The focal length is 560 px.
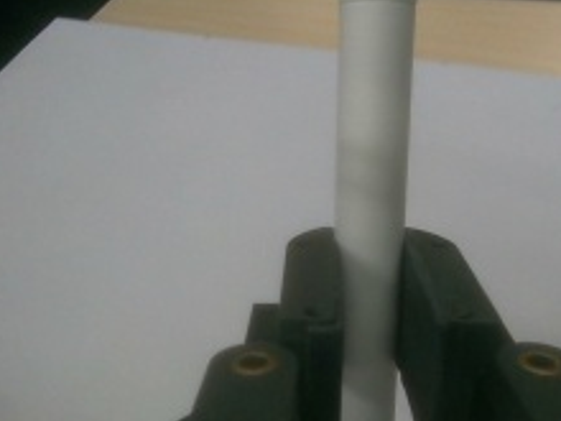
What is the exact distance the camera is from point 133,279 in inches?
12.60

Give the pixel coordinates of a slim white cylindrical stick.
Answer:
[373,187]

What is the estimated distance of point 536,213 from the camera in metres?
0.260

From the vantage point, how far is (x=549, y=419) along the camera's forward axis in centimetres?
5.7

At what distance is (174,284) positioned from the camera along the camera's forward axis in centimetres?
30.8

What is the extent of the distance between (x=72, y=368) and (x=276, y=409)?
26.7 centimetres

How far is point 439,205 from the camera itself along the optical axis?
28.1 centimetres

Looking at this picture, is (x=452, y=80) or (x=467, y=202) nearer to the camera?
(x=467, y=202)

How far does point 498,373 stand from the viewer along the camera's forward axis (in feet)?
0.217

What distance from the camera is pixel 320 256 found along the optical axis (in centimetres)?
8.8

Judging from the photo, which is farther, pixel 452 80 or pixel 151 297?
pixel 452 80

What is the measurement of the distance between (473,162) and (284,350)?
0.811ft

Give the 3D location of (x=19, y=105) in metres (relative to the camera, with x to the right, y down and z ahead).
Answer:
(-0.214, -0.086, 0.476)

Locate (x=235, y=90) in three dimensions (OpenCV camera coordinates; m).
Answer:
(-0.030, -0.083, 0.395)

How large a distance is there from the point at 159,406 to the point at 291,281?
0.210 m

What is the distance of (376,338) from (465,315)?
0.072 ft

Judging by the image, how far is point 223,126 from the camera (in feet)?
1.236
